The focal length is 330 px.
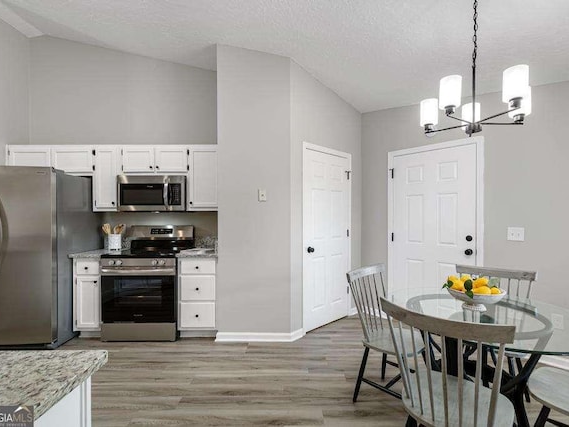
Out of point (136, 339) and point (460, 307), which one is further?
point (136, 339)

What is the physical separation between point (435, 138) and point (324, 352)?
8.83ft

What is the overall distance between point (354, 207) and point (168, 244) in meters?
2.39

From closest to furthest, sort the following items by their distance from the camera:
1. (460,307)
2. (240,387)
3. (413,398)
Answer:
(413,398) → (460,307) → (240,387)

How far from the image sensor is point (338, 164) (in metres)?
4.13

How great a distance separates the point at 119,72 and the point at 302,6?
2702 mm

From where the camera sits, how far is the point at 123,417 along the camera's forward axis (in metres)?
2.19

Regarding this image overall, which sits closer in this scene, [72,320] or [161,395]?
[161,395]

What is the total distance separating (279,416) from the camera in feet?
7.18

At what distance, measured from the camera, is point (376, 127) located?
4402mm

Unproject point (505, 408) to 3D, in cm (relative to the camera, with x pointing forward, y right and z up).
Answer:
(149, 99, -88)

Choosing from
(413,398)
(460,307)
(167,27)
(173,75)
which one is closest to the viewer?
(413,398)

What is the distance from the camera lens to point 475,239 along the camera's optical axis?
357 centimetres

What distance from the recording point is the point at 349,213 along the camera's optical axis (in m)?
4.32

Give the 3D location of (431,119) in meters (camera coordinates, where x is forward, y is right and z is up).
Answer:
(2.15, 0.95, 0.61)

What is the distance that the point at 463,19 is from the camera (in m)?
2.46

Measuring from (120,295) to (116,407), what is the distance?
1401 mm

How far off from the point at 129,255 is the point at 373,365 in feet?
8.57

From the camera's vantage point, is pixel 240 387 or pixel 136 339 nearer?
pixel 240 387

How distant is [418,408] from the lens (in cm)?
150

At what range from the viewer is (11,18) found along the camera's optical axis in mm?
3781

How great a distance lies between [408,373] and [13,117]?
4830mm

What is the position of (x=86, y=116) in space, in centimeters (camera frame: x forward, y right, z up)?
(421, -246, 121)
